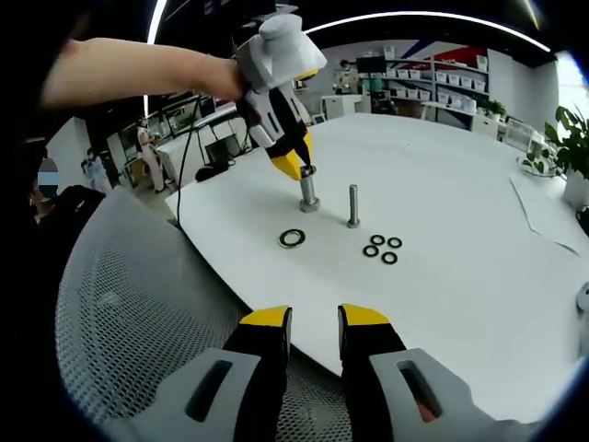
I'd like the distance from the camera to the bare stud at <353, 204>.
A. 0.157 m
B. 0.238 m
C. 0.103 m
B. 0.238 m
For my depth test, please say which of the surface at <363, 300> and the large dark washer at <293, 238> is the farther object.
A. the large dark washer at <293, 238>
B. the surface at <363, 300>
A. the large dark washer at <293, 238>
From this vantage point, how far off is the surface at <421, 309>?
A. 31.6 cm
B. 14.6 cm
B. 14.6 cm
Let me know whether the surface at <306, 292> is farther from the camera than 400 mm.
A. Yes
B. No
B. No
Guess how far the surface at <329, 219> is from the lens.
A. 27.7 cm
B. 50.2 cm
A. 27.7 cm
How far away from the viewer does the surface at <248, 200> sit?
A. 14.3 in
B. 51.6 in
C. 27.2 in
A. 14.3 in
